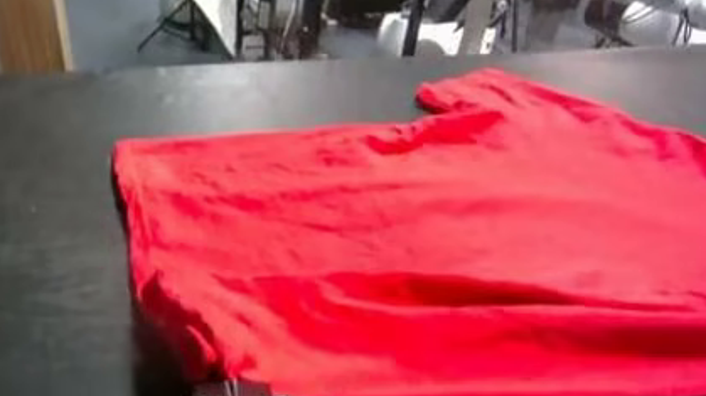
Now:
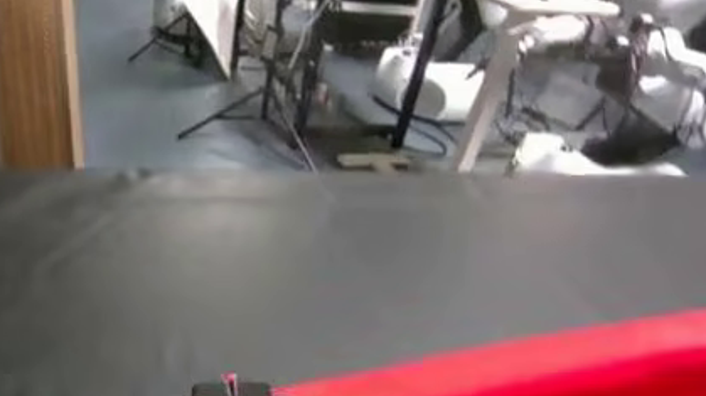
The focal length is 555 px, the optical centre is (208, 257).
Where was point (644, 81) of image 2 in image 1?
[627, 11]
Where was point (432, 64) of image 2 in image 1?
[429, 24]
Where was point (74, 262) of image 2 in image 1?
[46, 121]
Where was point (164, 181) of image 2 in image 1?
[123, 74]
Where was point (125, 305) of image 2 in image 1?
[81, 142]
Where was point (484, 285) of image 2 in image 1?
[375, 122]
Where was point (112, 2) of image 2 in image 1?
out of view
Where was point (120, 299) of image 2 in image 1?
[78, 139]
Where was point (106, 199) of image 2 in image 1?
[75, 87]
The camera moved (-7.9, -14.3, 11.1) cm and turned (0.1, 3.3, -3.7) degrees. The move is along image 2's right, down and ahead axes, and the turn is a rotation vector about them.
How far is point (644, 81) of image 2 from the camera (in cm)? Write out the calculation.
Match in image 1: (627, 11)
Lens distortion: small
With the camera's turn undone = (627, 11) rotated by (-0.1, -3.3, 3.7) degrees = (593, 48)
Parallax in x = 593 − 644 = -51 px
Pixels from centre = 593 − 208 = 385 px
Depth = (focal length × move right − pixels from centre × move ahead) / parallax = (555 × (-7.9) − 385 × 11.1) / (-51) = (-4384.5 − 4273.5) / (-51) = -8658 / (-51) = 169.8 cm
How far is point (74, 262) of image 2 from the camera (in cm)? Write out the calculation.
Match in image 1: (46, 121)
Lens distortion: small
With the camera's turn undone = (46, 121) rotated by (-0.1, -3.3, 3.7) degrees = (20, 108)
Parallax in y = 108 − 262 = -154 px
Pixels from centre = 108 − 257 = -149 px
Depth = (focal length × move down − pixels from centre × move ahead) / parallax = (555 × (-14.3) − (-149) × 11.1) / (-154) = (-7936.5 − (-1653.9)) / (-154) = -6282.6 / (-154) = 40.8 cm
